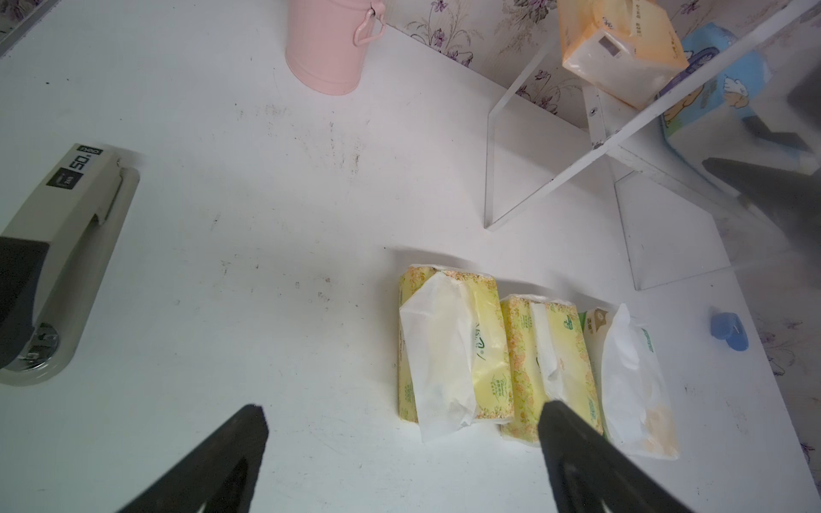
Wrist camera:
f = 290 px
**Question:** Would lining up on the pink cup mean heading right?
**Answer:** Nope

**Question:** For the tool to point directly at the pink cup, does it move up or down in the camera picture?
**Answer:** Up

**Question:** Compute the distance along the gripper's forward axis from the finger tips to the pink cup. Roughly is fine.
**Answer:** Roughly 287 millimetres

